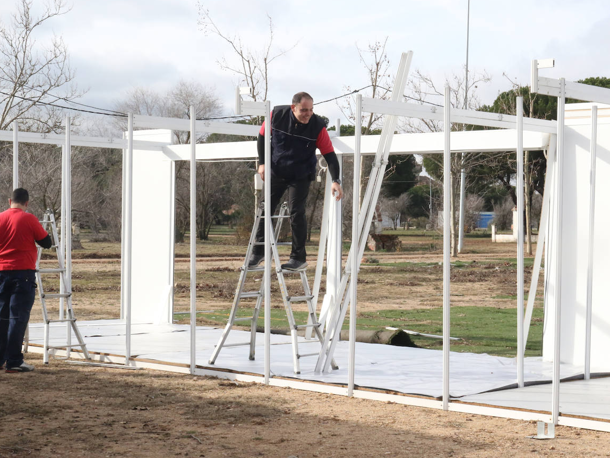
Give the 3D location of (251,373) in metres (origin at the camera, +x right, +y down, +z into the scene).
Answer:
(-0.43, 1.16, 6.48)

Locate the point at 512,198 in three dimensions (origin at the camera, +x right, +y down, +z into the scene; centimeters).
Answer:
(938, -138, 3628)

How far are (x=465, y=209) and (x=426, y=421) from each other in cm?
3153

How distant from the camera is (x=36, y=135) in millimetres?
8745

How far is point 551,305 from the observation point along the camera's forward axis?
737 centimetres

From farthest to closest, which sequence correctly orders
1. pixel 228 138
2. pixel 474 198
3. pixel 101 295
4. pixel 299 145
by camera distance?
pixel 474 198
pixel 228 138
pixel 101 295
pixel 299 145

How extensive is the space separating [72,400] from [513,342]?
5177mm

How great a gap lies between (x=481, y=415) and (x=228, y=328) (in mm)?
2428

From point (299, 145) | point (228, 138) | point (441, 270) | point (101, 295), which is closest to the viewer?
point (299, 145)

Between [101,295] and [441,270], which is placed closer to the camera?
[101,295]

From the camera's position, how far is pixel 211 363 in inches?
268

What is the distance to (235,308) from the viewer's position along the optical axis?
6820mm

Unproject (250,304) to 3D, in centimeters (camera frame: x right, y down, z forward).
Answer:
(-99, 139, 1469)

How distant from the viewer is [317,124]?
655 centimetres

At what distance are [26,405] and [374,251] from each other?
22.2m

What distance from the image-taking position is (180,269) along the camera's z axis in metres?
20.9

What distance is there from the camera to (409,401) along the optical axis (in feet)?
18.3

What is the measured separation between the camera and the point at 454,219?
26.9m

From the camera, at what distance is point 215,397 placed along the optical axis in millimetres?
5875

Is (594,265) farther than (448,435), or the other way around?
(594,265)

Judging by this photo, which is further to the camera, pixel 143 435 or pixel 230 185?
pixel 230 185

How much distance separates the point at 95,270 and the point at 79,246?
6.61m

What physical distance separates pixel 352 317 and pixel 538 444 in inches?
59.6
